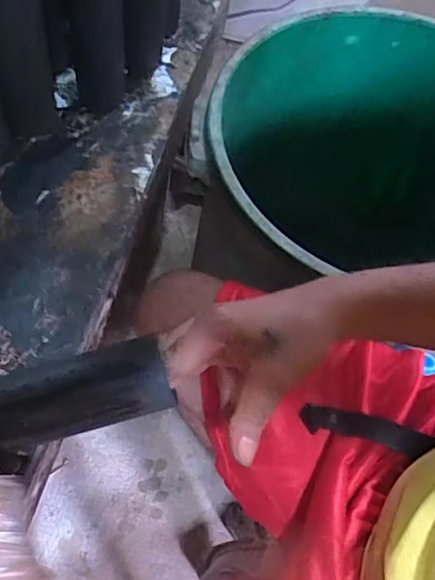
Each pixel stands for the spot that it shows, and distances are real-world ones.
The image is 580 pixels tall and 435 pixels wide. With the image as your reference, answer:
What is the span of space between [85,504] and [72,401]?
608mm

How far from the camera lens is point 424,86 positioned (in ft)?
2.764

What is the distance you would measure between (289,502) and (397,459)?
108 mm

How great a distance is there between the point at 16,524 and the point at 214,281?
0.355m

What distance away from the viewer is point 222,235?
0.889 meters

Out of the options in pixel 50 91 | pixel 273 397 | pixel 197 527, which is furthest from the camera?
pixel 197 527

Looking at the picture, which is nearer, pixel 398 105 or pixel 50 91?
pixel 50 91

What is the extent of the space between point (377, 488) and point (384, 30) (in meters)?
0.623

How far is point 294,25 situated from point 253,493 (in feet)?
1.975

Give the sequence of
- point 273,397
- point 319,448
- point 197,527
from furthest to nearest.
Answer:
point 197,527
point 319,448
point 273,397

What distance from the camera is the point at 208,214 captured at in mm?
865

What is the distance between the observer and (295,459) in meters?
0.468

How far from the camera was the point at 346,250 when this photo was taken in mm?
1084

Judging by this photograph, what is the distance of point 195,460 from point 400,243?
0.580m

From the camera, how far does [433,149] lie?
0.933 metres

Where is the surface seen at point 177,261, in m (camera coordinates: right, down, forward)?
(-0.094, -0.058, 1.125)

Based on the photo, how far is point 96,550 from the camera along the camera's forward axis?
2.617 feet

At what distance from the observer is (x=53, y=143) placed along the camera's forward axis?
1.806 ft

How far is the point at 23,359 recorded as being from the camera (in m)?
0.411

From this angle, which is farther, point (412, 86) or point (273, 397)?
point (412, 86)

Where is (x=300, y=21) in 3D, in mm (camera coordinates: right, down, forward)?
(99, -343, 734)

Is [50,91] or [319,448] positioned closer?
[319,448]

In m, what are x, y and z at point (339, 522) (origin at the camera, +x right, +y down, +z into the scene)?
(0.094, 0.184, 0.390)
